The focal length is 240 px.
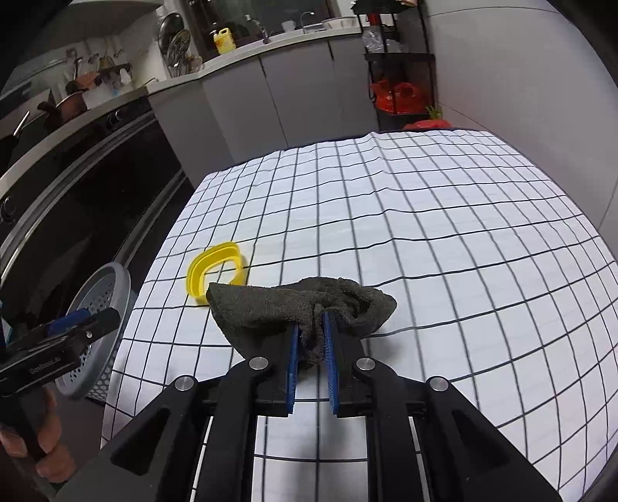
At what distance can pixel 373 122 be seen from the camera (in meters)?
1.12

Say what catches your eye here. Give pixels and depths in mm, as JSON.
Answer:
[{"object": "dark grey cloth", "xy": [270, 309], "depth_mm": 128}, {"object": "checked tablecloth", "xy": [425, 216], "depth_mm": 247}]

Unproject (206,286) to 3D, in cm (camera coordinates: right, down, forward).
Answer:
(-12.1, 2.7, 25.8)

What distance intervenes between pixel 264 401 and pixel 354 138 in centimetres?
50.0

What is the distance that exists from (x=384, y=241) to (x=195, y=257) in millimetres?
244

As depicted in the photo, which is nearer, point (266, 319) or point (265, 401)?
point (265, 401)

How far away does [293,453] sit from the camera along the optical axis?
0.418 feet

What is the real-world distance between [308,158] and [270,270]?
0.877ft

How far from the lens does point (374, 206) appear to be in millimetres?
273

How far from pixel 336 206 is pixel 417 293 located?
15.5 centimetres

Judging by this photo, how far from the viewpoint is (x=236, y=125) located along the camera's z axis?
45.58 inches

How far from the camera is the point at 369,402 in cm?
6.2

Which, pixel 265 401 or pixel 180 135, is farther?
pixel 180 135

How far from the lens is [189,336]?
8.53 inches

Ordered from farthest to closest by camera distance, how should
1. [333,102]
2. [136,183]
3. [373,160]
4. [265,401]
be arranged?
[333,102]
[136,183]
[373,160]
[265,401]

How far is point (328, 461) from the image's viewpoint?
0.12 m

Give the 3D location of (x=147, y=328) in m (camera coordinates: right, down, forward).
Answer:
(-0.201, 0.080, 0.236)

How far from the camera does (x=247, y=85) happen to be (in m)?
0.98
